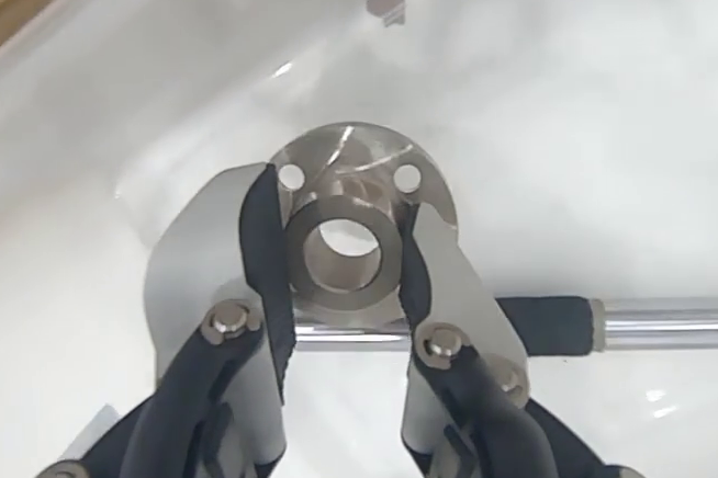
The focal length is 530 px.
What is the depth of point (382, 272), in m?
0.128
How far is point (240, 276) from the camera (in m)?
0.102
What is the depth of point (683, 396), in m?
0.183
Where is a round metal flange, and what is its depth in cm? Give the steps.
Pixel: (361, 174)
Opposite edges: (353, 123), (385, 324)
Span in the image = sqrt((385 - 353)^2 + (324 - 123)^2) = 204 px
True span ≈ 5.1 cm
Depth = focal length * true span / span in the image = 530 * 5.1 / 204 = 13.2 cm
